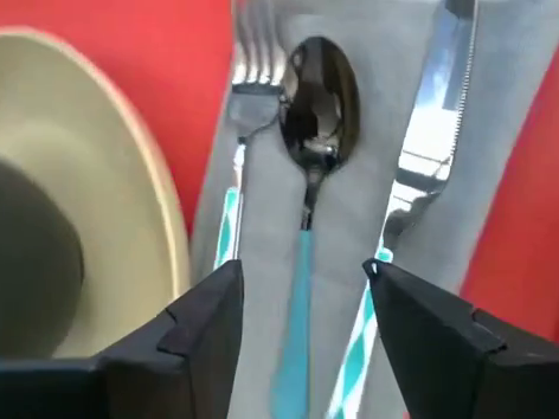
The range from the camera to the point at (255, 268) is 7.5 in.
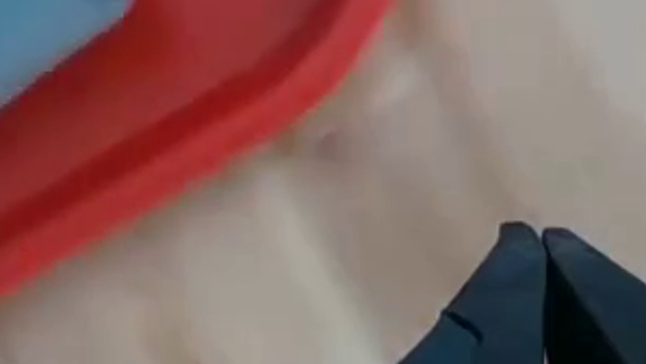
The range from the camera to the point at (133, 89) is 8.0 in.
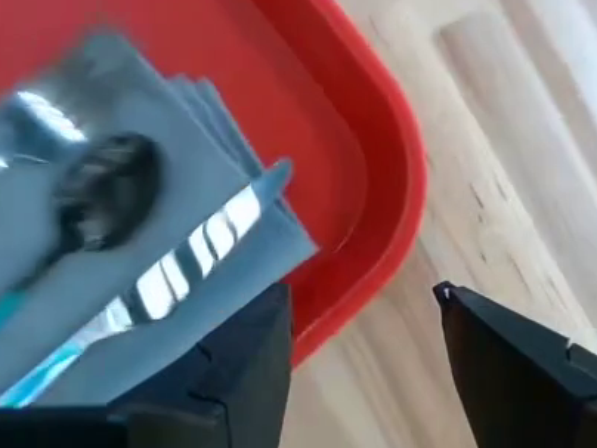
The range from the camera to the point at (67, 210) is 7.4 in.
